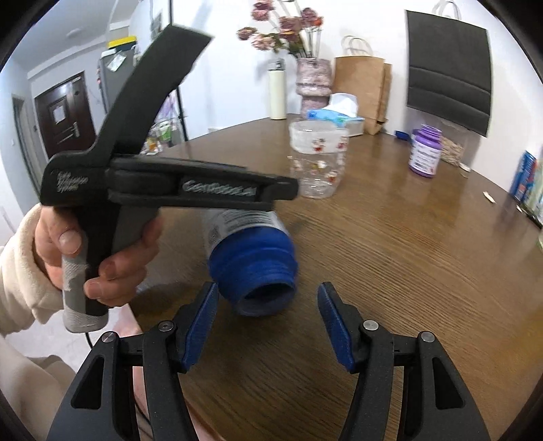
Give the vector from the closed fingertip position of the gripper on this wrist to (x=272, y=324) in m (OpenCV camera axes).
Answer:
(0.002, 0.032, 0.013)

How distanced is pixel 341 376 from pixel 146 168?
16.0cm

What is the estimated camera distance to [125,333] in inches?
5.13

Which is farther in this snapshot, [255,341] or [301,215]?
[301,215]

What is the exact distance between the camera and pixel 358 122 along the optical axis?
1.569 feet

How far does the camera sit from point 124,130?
0.227 feet

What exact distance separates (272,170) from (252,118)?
2.756 feet

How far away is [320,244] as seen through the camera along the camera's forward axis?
0.663ft

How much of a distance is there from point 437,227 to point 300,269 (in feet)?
0.67

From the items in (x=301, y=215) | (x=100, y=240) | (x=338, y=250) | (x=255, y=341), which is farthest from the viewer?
(x=301, y=215)

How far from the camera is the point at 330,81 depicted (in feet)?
1.86

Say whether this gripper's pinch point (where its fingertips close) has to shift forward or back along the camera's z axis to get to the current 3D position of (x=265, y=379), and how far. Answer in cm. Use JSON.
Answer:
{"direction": "back", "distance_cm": 1.9}

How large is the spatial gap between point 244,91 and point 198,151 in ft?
2.40

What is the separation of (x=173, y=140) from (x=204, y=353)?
1982 millimetres

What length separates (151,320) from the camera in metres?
0.14

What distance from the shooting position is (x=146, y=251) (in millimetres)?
119

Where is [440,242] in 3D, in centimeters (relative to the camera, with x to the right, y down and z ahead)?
(21.0, 1.5, 18.9)

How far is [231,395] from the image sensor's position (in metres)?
0.10

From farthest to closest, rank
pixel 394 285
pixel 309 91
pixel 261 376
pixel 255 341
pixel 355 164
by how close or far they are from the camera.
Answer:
pixel 309 91, pixel 355 164, pixel 394 285, pixel 255 341, pixel 261 376

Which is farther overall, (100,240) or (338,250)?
(338,250)

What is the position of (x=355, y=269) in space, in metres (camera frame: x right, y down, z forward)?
(0.079, 0.036, 0.175)

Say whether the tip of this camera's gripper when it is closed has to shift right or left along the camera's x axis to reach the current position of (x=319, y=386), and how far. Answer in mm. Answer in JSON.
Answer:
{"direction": "right", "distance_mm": 32}

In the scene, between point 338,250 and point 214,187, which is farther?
point 338,250

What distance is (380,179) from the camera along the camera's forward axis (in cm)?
30.6

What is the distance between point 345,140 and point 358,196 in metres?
0.09

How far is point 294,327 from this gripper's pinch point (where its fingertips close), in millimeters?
40

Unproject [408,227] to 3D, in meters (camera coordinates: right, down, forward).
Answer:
(0.172, -0.003, 0.213)
